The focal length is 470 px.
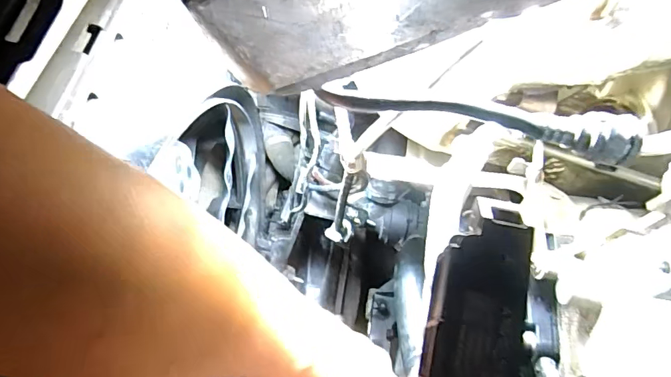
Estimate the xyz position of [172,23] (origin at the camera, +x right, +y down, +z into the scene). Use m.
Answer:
(-0.125, -0.126, 0.357)

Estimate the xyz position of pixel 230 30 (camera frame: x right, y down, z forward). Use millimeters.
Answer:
(-46, -69, 202)

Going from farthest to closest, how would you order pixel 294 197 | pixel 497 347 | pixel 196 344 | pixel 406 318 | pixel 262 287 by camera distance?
pixel 294 197 → pixel 406 318 → pixel 497 347 → pixel 262 287 → pixel 196 344

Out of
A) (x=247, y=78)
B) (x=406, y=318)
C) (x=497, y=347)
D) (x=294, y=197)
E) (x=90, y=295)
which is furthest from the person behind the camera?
(x=294, y=197)

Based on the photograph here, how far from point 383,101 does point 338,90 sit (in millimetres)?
19

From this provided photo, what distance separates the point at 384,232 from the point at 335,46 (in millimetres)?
346

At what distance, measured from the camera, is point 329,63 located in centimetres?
19.4

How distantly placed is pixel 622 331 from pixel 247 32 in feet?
0.78

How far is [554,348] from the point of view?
275 millimetres

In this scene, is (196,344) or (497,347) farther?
(497,347)

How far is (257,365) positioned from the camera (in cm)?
22.3

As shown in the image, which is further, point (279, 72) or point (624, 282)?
point (624, 282)

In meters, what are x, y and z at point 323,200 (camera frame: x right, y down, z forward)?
(-0.014, 0.013, 0.521)

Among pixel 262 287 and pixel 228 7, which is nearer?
pixel 228 7

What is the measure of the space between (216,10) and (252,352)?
15.1 centimetres

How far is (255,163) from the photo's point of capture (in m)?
0.56

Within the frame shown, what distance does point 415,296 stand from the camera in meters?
0.39

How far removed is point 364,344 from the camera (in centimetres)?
35.2

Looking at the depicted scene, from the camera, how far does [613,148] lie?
18.9cm

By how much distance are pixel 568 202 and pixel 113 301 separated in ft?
0.99

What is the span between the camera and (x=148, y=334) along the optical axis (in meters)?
0.14

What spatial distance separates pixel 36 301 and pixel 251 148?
1.405 feet

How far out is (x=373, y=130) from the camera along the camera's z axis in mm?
336
